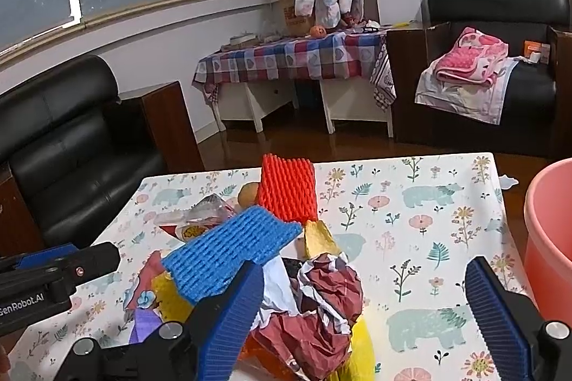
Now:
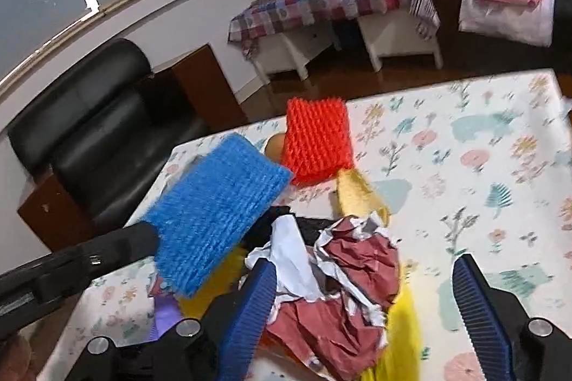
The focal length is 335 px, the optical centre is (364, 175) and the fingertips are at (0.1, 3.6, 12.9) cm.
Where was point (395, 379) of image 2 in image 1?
out of view
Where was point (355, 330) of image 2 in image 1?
[330, 336]
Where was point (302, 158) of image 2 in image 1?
[274, 207]
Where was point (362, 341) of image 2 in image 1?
[335, 345]
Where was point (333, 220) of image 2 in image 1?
[302, 259]
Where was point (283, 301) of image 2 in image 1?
[272, 312]
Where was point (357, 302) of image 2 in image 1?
[331, 317]
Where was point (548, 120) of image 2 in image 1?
[486, 193]
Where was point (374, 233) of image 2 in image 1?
[345, 267]
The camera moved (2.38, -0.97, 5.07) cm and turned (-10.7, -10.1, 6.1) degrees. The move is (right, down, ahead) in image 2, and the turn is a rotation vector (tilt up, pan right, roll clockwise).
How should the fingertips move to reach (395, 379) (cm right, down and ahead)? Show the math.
Match in image 1: out of view, so can't triangulate
Estimated depth ≈ 13.3 cm
Right of the camera ≈ 1.4 cm
Down from the camera ≈ 9.4 cm
From the fingertips = (right, down, depth) − fingertips = (1.4, 9.4, 13.3) − (0.1, 3.6, 12.9) = (1.3, 5.8, 0.4) cm
Is that point where the fingertips would close? no
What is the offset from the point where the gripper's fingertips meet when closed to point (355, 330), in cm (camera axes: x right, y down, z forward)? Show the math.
Match in image 1: (330, 336)
Lens distortion: too large to triangulate
Estimated depth ≈ 13.0 cm
Right of the camera ≈ -0.4 cm
Down from the camera ≈ 6.5 cm
From the fingertips = (right, down, depth) − fingertips = (-0.4, 6.5, 13.0) − (0.1, 3.6, 12.9) = (-0.5, 2.9, 0.1) cm
Is that point where the fingertips would close? no
